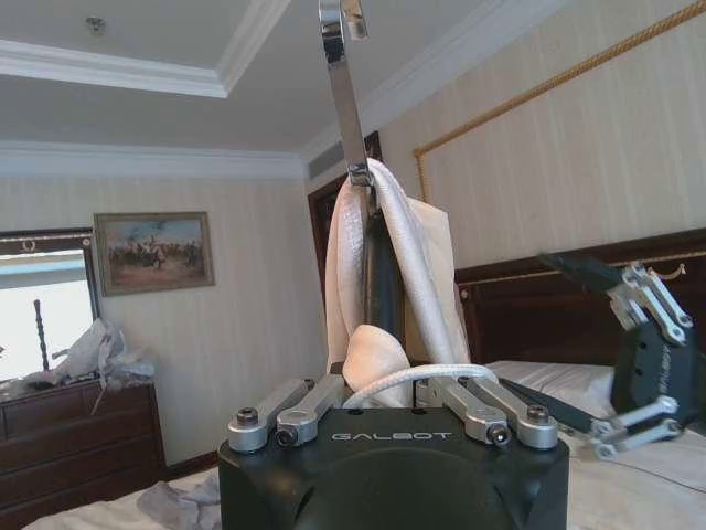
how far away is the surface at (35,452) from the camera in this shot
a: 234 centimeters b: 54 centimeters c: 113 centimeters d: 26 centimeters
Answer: a
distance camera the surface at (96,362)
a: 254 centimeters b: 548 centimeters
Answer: a
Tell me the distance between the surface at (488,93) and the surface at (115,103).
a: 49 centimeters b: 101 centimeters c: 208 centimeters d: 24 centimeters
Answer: c
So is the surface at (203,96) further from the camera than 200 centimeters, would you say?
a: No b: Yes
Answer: b
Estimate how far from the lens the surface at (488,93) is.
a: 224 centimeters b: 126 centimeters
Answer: a
